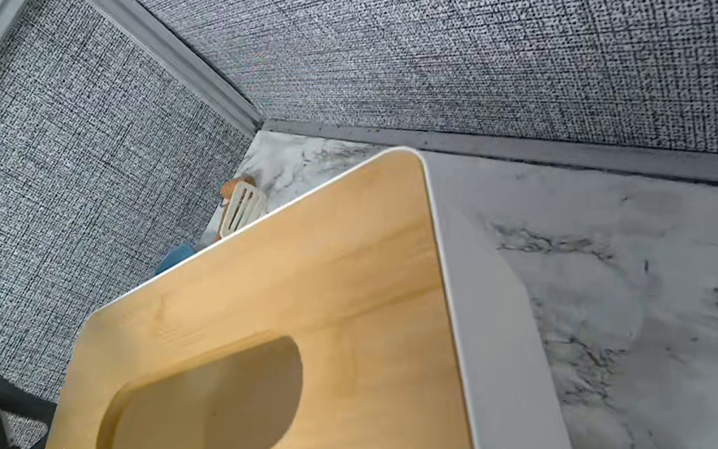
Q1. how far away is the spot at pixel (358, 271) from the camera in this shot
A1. 5.5in.

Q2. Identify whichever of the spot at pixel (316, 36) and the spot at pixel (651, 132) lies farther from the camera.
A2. The spot at pixel (316, 36).

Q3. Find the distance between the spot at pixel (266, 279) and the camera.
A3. 6.6in.

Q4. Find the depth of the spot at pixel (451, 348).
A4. 4.5in.

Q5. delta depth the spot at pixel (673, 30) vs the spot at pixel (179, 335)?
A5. 5.4in.

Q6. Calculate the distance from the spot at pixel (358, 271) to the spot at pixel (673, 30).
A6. 11.5in.

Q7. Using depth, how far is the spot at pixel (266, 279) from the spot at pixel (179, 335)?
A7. 1.9in.

